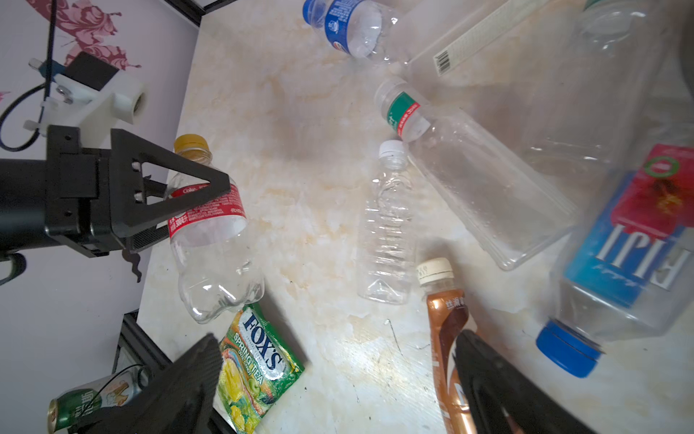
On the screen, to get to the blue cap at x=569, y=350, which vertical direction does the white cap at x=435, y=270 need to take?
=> down
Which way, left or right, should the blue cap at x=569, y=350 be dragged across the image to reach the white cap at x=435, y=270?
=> left
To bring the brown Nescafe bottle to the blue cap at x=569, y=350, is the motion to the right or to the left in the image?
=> right
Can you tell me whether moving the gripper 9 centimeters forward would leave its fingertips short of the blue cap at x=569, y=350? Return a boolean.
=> false
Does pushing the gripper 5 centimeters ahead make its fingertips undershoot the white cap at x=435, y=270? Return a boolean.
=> true
